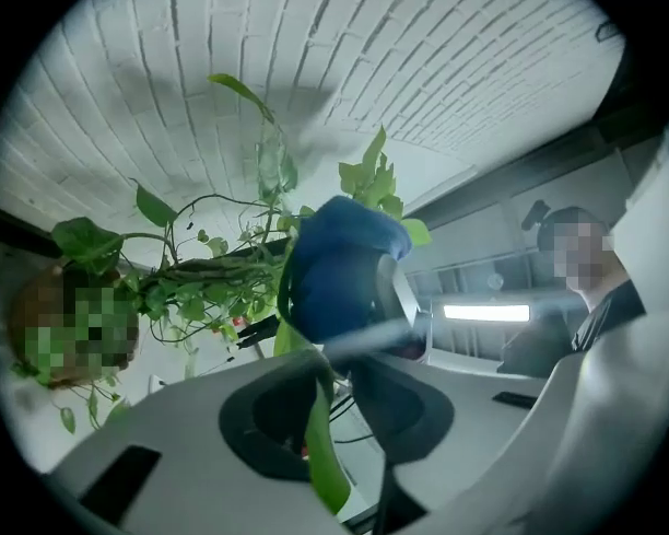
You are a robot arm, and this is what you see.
Question: Please tell me the depth of point column 188, row 280 as seen from the camera. Use centimetres. Roughly is fine. Reply in plain English.
Answer: Looks like 38cm.

Question: Please tell me the depth of point column 321, row 192 as seen from the camera. Use centimetres. Roughly is fine. Reply in plain English.
Answer: Looks like 94cm.

Question: Please tell me the depth of point column 256, row 283 as seen from the camera. Use centimetres. Roughly is fine. Reply in plain English.
Answer: Looks like 52cm.

